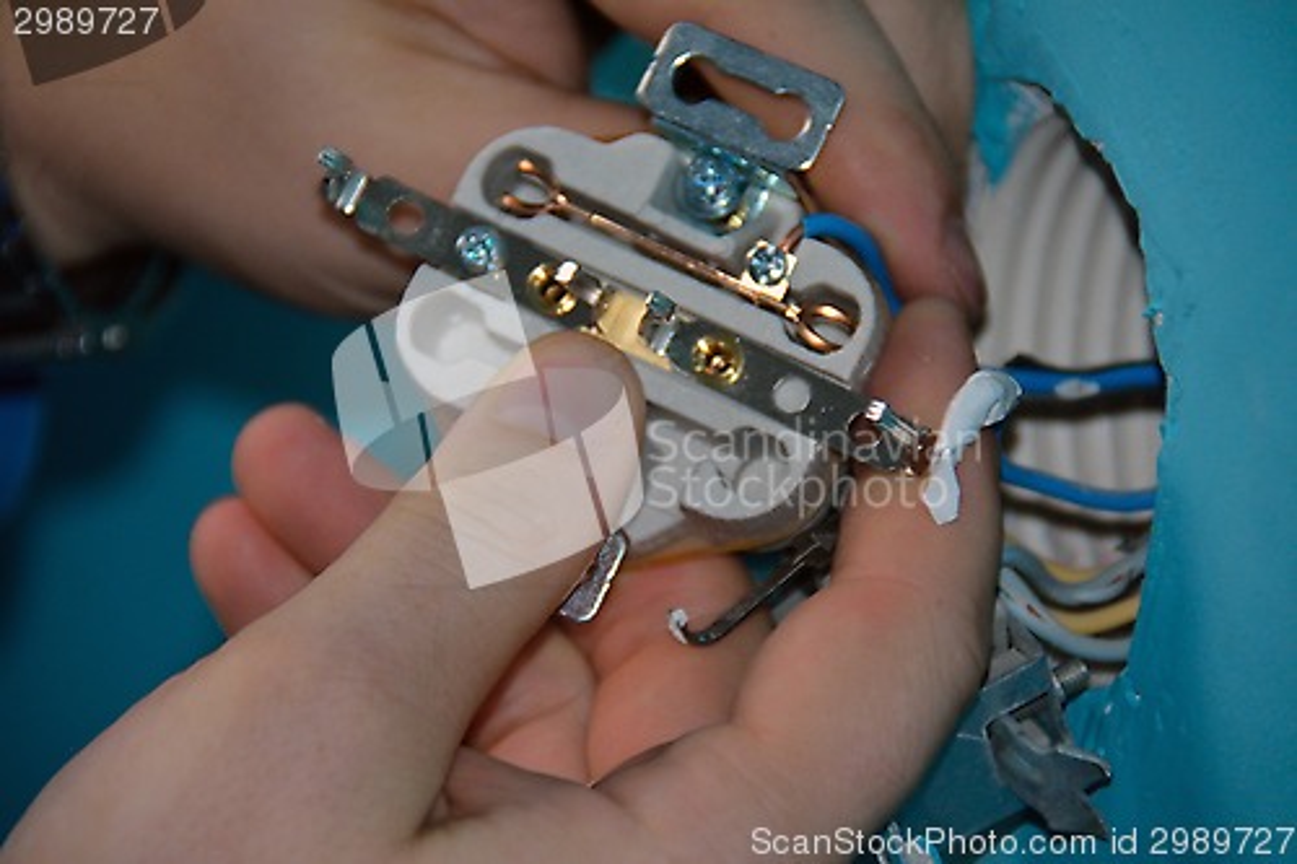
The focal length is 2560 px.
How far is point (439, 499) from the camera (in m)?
0.23
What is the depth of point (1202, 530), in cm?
24.7
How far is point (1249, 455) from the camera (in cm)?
24.5
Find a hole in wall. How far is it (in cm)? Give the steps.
Pixel: (1070, 325)
Edge pixels: (1044, 97), (1090, 564)
Size in pixels = √((1090 − 1044)² + (564 − 97)²) = 469 px
True size ≈ 5.5 cm
Depth = focal length × true size ÷ size in pixels = 2560 × 5.5 ÷ 469 = 30.0 cm
